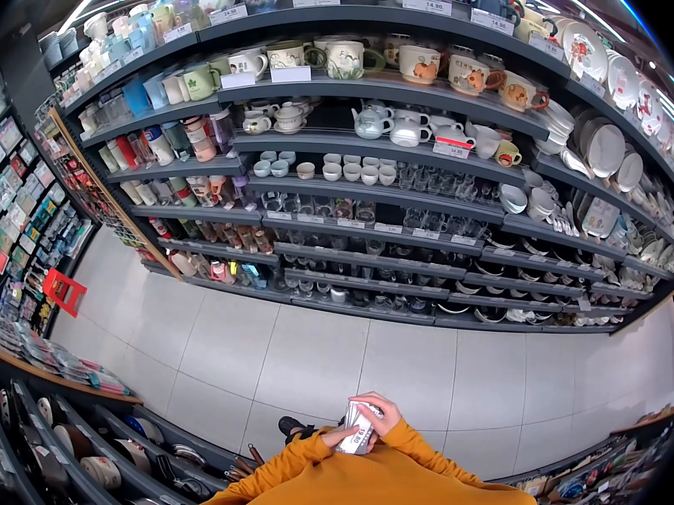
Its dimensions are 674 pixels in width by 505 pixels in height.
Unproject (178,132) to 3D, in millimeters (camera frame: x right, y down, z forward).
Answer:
(-619, -486, 803)

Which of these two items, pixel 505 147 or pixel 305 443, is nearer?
pixel 305 443

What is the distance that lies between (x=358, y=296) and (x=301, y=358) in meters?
0.530

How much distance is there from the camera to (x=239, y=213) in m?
1.035

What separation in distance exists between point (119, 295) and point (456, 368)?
111.00 inches

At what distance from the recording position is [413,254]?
3.534 feet

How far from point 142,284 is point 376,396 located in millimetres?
2232

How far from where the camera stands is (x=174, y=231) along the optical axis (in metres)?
1.278

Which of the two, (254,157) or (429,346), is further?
(429,346)

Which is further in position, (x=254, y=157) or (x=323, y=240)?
(x=323, y=240)

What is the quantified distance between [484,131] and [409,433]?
0.752 meters

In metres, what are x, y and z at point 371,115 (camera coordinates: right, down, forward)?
(0.094, -0.357, 0.606)

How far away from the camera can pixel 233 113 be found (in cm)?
77.3

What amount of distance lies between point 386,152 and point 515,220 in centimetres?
52.3

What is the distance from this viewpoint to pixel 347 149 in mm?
819

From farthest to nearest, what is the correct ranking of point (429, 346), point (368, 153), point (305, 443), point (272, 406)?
point (429, 346), point (272, 406), point (368, 153), point (305, 443)

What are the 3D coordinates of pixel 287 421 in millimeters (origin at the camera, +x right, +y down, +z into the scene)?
(-271, 979, 1245)

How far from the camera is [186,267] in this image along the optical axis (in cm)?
158.3

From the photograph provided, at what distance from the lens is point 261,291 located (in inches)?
64.94

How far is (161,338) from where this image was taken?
156.3cm

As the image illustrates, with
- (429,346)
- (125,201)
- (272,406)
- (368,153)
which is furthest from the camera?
(429,346)

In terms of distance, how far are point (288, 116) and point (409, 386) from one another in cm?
152.3

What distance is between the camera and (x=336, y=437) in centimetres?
39.1
